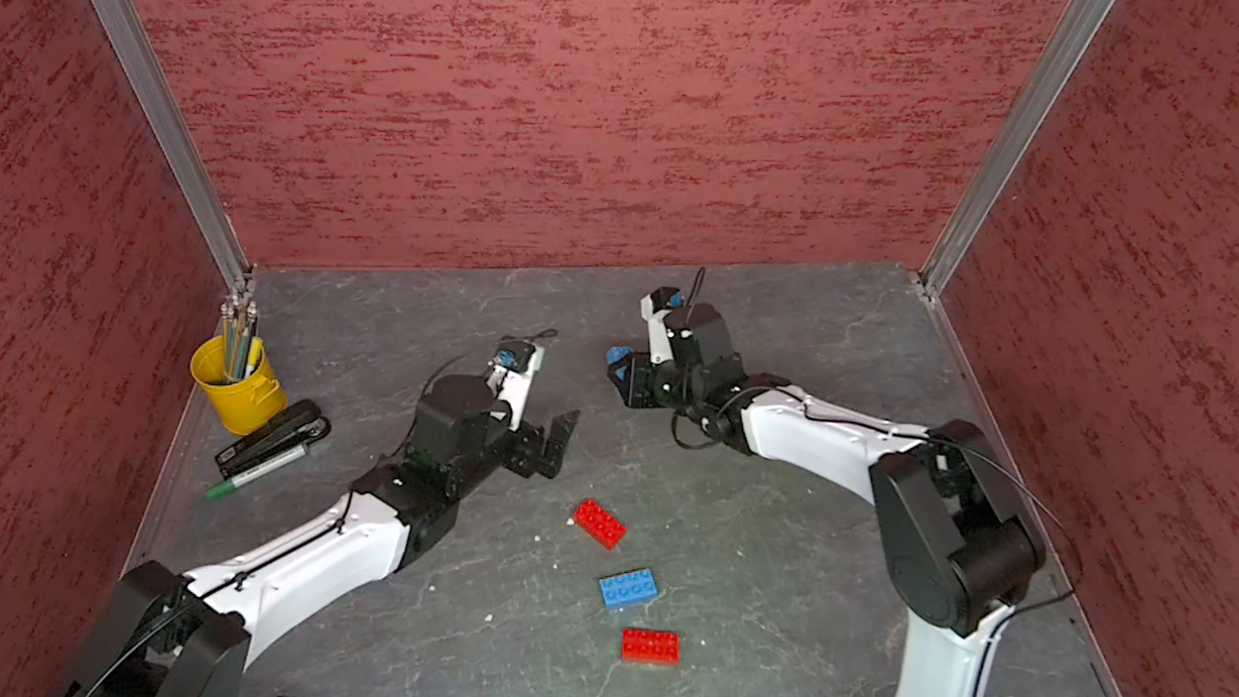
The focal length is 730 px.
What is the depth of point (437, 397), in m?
0.656
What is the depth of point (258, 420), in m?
0.995
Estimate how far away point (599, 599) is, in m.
0.874
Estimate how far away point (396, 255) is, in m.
1.245
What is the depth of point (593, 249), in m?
1.230
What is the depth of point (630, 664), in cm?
83.7
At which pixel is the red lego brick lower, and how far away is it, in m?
(637, 646), 0.838 m
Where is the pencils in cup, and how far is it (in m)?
(240, 330), 0.944 m
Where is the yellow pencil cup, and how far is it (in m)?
(244, 404), 0.978 m
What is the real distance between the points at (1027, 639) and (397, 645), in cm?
74.7
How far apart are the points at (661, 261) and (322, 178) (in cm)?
56.8
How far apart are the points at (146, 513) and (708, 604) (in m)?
0.765
